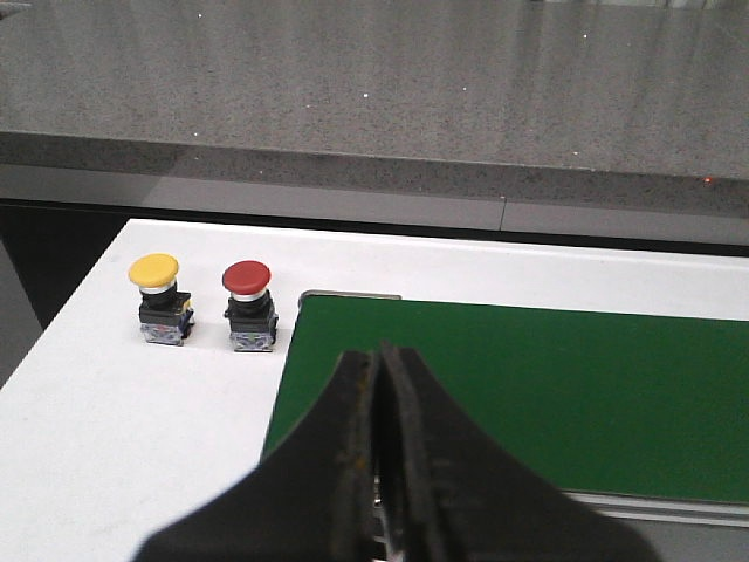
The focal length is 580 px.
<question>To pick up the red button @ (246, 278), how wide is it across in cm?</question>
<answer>3.7</answer>
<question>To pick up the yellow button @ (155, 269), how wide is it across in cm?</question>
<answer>3.6</answer>
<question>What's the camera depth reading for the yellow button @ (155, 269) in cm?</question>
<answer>46.5</answer>
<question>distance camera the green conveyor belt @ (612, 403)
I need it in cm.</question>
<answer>37.4</answer>
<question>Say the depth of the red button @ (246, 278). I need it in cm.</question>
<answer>46.0</answer>
